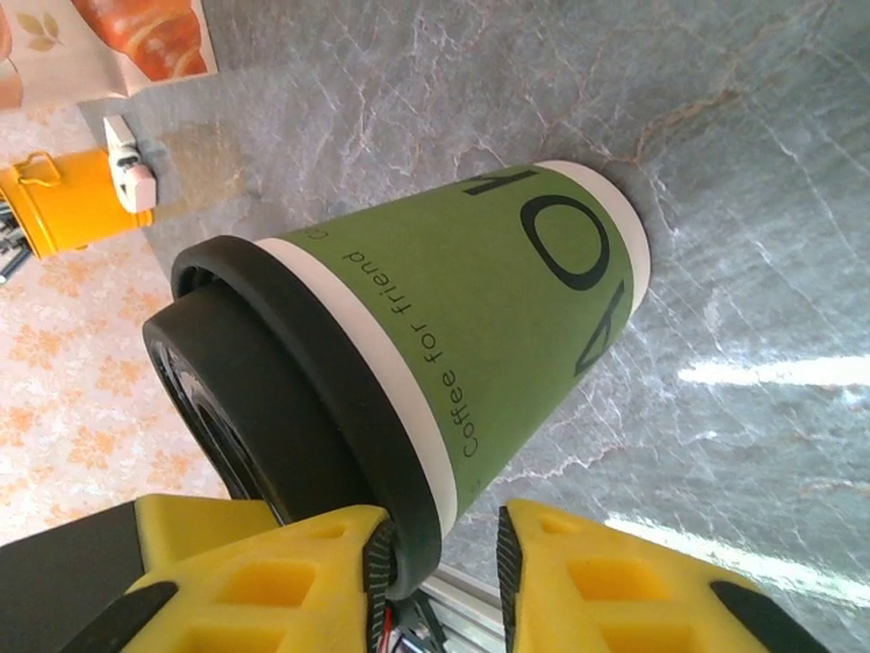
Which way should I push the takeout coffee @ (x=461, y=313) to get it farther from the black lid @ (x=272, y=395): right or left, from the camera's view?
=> right
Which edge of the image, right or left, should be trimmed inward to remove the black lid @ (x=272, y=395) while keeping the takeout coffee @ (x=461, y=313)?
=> left
